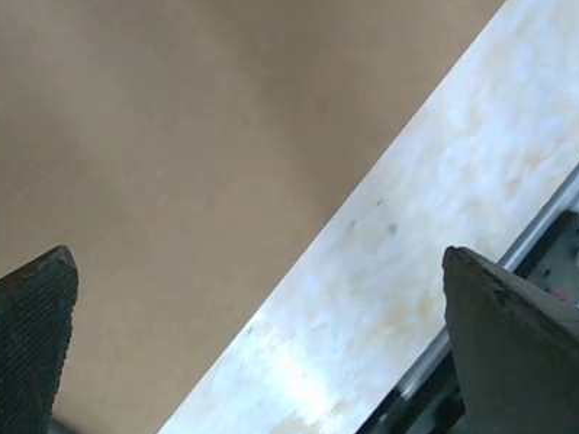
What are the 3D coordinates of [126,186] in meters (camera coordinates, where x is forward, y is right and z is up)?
(0.224, -0.059, 0.011)

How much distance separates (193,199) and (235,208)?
2.1cm

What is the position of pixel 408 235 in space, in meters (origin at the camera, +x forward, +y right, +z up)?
(0.332, 0.062, -0.009)

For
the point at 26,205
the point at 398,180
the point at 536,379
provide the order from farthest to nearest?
the point at 398,180, the point at 26,205, the point at 536,379

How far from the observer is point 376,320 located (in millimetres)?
333

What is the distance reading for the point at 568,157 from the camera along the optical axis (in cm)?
41.8

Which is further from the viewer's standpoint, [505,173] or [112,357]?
[505,173]

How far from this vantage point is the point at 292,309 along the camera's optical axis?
0.29 m

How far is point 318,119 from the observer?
27.3cm

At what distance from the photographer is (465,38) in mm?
322

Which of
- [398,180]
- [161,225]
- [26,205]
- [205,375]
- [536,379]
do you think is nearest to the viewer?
[536,379]

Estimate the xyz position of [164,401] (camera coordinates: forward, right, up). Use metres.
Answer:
(0.259, -0.052, -0.075)

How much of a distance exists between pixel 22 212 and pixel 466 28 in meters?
0.23

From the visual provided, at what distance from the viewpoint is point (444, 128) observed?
0.33 m

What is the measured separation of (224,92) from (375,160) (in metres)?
0.09

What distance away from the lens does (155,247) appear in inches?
9.37

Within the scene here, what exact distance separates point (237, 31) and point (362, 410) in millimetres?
214

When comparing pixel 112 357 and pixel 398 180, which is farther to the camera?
pixel 398 180

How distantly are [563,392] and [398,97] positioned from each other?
0.742ft

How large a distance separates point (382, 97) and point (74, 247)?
157mm

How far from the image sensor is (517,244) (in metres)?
0.40

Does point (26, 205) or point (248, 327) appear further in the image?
point (248, 327)

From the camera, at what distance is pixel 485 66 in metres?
0.34
